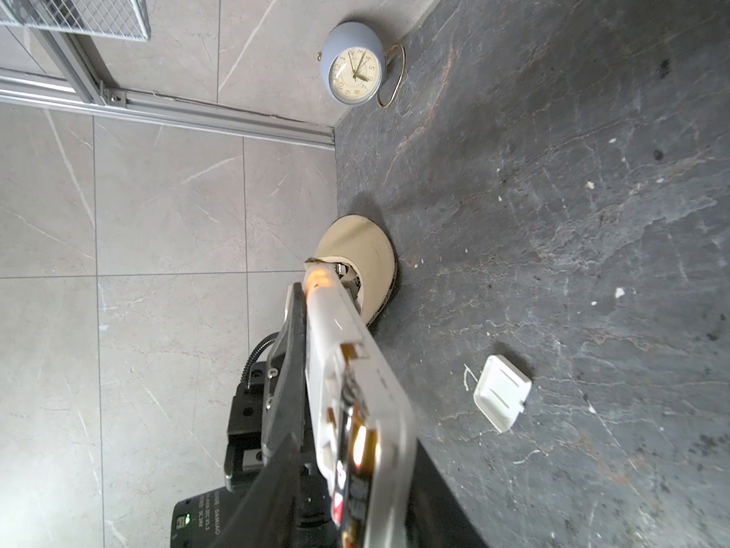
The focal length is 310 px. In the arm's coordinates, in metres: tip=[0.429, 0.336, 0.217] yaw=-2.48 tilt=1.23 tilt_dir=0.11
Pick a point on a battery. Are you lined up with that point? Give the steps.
Battery: pixel (355, 449)
Spot straight below the gripper: (677, 375)
Gap right in the picture ≈ 0.023 m (measured in the arm's xy plane; from this camera angle, the point appears left of the landing spot)
Gap up in the picture ≈ 0.011 m (measured in the arm's xy plane; from this camera angle, the point appears below the landing spot)
Picture right, in the arm's axes = (cos(yaw), sin(yaw)) = (cos(-2.48), sin(-2.48)) = (-0.789, -0.614)
Picture up, in the arm's axes = (-sin(yaw), cos(yaw)) = (0.614, -0.789)
Move = gap right × picture right + gap up × picture up = 0.023 × (-0.789, -0.614) + 0.011 × (0.614, -0.789) = (-0.011, -0.023) m
Target = tip + move = (0.429, 0.336) + (-0.011, -0.023) = (0.418, 0.313) m
Distance to move = √((-0.011)² + (-0.023)²) = 0.025 m
Lined up (within 0.02 m)? 0.025 ≥ 0.02, so no
